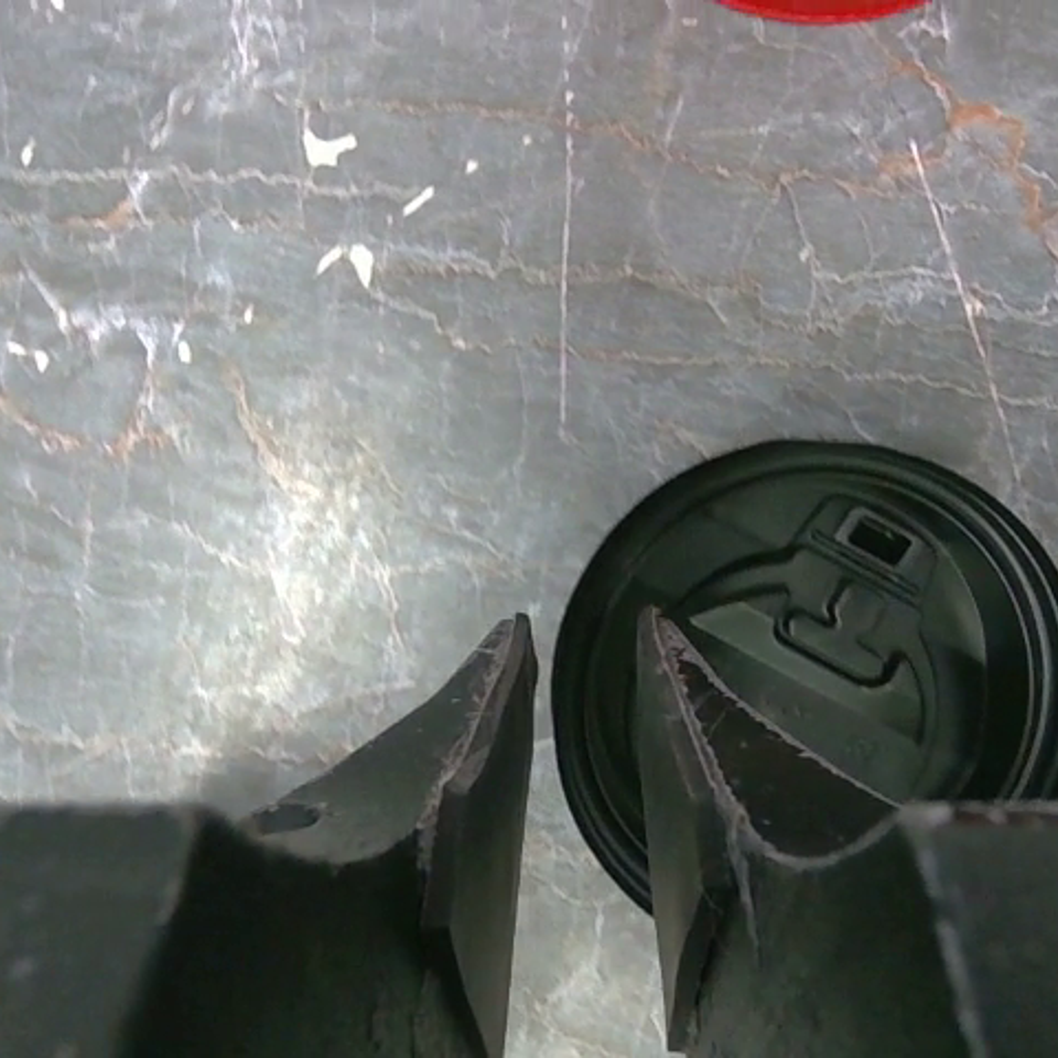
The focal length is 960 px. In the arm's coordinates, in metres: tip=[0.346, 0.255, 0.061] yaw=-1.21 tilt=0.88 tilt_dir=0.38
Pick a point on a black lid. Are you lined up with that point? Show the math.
Black lid: pixel (860, 589)
Going straight down, the gripper lands at: (586, 624)
Offset right in the picture: about 0.050 m
Offset up in the picture: about 0.007 m
Picture right, in the arm's axes = (cos(yaw), sin(yaw)) = (cos(-1.21), sin(-1.21)) = (0.353, -0.936)
Picture up, in the arm's axes = (-sin(yaw), cos(yaw)) = (0.936, 0.353)
Move = offset right * picture right + offset up * picture up = 0.050 * (0.353, -0.936) + 0.007 * (0.936, 0.353) = (0.024, -0.044) m
Goal = tip + move = (0.346, 0.255) + (0.024, -0.044) = (0.370, 0.211) m
Distance to move = sqrt(0.024^2 + (-0.044)^2) = 0.050 m
Lined up (within 0.02 m)? 0.050 >= 0.02, so no
